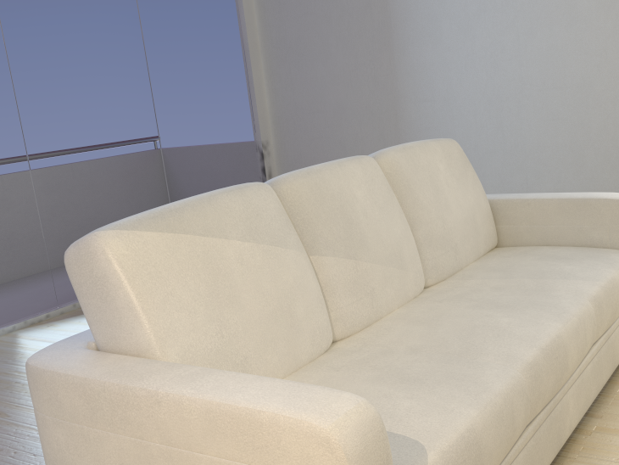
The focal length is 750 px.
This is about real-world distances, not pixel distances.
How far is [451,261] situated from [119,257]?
1.40 meters

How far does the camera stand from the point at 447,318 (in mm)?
2184

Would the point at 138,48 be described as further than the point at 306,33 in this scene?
No

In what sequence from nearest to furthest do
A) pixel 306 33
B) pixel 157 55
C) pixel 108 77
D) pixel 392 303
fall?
pixel 392 303, pixel 108 77, pixel 157 55, pixel 306 33

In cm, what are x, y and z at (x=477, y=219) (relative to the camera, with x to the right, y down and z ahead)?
(66, -5, 293)

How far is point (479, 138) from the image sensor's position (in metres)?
4.98

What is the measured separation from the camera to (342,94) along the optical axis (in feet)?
18.2

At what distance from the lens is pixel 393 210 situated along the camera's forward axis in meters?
2.49

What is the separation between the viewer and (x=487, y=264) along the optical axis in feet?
9.10

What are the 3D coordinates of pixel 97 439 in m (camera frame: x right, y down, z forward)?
(-0.43, 0.42, 1.55)

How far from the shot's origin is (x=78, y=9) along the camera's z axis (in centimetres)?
458

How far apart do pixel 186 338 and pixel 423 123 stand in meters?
3.81

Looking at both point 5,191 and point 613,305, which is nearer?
point 613,305

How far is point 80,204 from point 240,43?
1.90m

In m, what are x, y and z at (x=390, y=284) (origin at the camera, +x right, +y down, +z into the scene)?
(0.25, 0.16, 2.34)

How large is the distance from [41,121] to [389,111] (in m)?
2.31

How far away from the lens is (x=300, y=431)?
121 centimetres

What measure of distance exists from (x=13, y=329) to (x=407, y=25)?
10.3ft

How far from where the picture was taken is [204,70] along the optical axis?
5.43 m

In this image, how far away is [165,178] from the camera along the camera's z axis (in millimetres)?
5132

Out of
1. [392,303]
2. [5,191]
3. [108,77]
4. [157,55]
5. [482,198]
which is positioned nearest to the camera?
[392,303]

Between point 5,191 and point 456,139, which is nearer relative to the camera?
point 5,191

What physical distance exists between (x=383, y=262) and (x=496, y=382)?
0.69 metres
